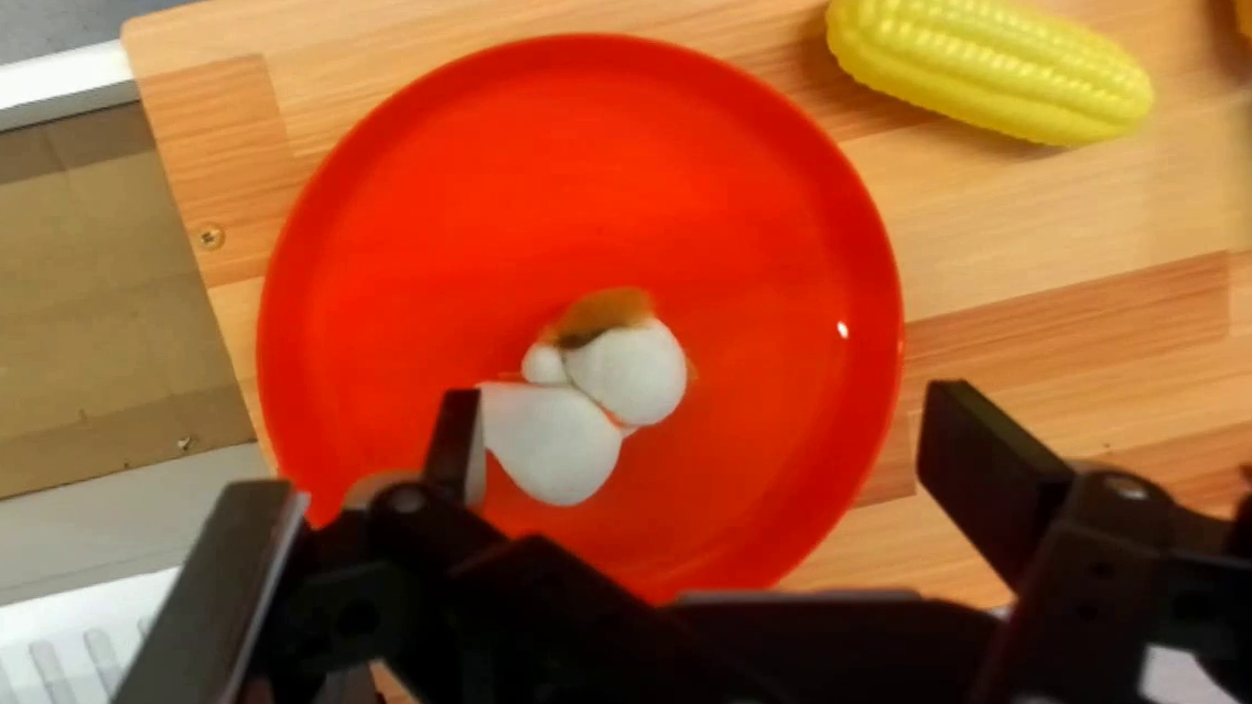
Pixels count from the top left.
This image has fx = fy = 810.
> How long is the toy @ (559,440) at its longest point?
Approx. 2.6 in.
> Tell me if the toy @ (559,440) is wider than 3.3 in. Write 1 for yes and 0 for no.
0
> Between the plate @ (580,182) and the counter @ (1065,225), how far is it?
Approx. 6.3 in.
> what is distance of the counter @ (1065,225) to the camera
Approx. 10.4 in.
